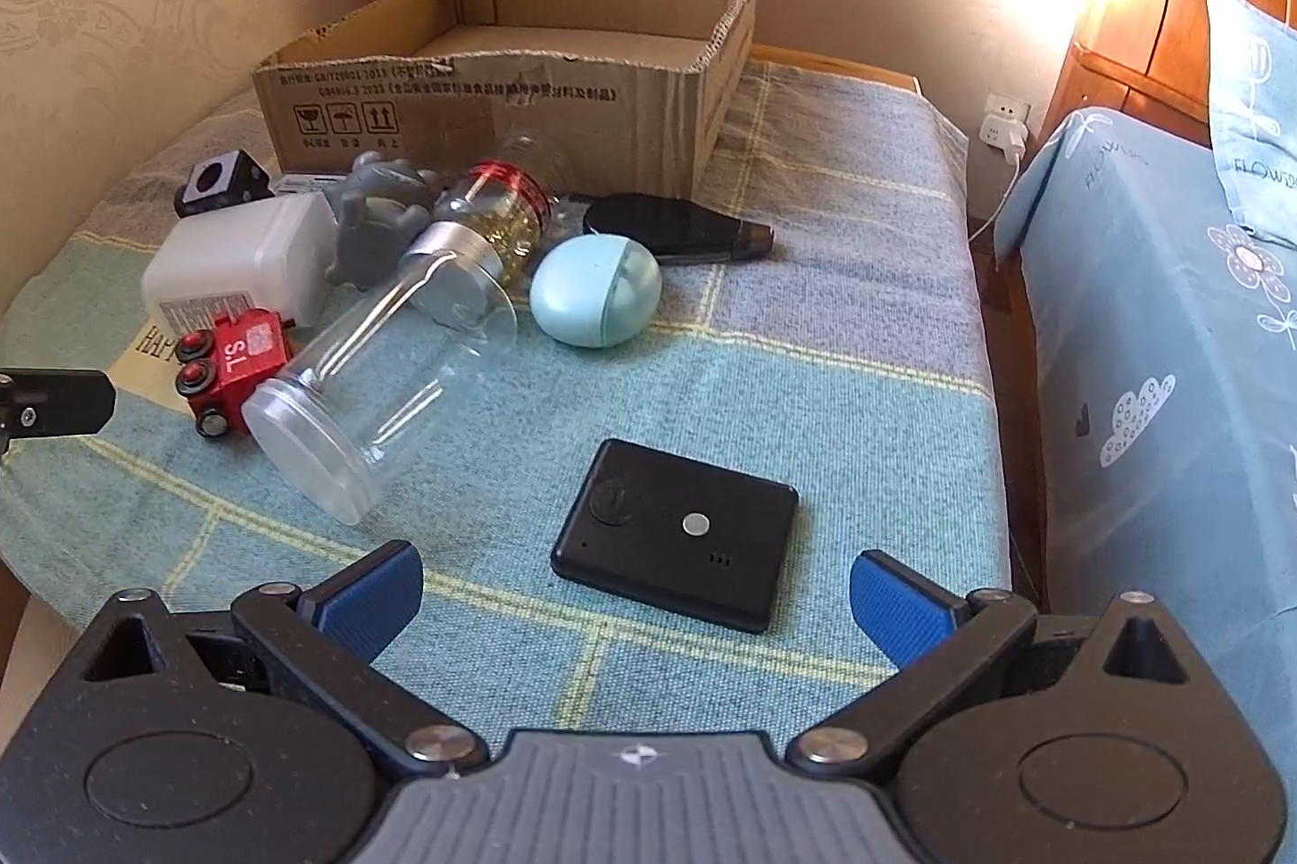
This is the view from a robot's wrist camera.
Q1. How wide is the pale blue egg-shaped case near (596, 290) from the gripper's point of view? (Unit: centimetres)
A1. 5.1 cm

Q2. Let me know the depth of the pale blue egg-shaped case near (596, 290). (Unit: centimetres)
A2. 25.0 cm

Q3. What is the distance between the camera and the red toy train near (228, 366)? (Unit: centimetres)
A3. 21.4 cm

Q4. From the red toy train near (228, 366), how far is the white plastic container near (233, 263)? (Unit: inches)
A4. 2.1 in

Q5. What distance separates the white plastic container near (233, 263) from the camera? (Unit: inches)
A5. 9.3 in

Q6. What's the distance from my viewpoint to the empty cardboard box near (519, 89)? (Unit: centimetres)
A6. 28.0 cm

